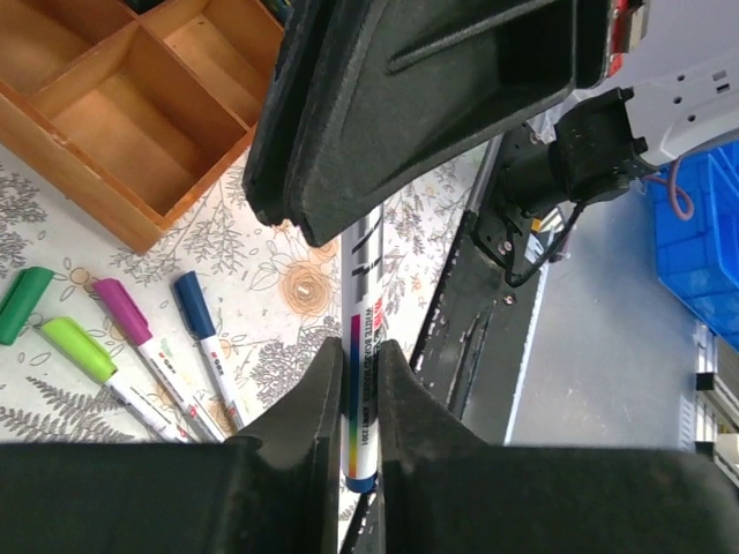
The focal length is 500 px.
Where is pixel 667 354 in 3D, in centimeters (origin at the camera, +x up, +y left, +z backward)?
(-11.2, -42.9, -70.8)

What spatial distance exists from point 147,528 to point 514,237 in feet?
1.71

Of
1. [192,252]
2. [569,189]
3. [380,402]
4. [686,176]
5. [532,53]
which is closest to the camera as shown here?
[380,402]

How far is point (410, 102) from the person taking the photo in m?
0.11

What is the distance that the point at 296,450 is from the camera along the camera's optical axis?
0.07m

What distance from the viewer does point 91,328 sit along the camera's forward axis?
27.2 cm

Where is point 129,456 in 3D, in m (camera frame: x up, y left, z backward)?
(-0.012, 0.016, -0.033)

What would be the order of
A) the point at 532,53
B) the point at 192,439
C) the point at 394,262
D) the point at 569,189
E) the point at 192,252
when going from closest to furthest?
the point at 532,53, the point at 192,439, the point at 192,252, the point at 394,262, the point at 569,189

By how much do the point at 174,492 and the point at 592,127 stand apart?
0.48m

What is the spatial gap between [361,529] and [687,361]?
0.64m

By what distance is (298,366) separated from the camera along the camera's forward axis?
1.132 feet

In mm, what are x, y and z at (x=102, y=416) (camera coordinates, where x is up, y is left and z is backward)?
(-75, 144, -265)

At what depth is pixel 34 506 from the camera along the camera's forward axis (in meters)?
0.03

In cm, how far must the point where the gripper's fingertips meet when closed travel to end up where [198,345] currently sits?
18.9

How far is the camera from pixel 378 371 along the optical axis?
4.77 inches

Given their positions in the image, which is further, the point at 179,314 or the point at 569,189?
the point at 569,189

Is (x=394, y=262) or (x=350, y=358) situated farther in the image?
(x=394, y=262)

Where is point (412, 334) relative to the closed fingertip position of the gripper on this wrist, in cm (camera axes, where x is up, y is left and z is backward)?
(-2.7, -3.9, -27.0)

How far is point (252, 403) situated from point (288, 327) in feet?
0.19

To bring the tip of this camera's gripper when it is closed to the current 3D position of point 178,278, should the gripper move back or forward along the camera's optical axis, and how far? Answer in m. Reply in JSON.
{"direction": "forward", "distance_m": 0.159}

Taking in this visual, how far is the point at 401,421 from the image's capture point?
8.3 cm

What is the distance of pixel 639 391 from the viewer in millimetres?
633

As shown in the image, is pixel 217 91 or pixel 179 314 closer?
pixel 179 314

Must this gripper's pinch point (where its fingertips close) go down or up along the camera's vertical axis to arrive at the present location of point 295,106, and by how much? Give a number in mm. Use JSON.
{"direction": "up", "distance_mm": 54}

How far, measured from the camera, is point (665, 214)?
0.76 m

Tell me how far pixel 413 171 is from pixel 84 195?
229 mm

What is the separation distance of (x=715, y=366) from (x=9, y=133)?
3.175 ft
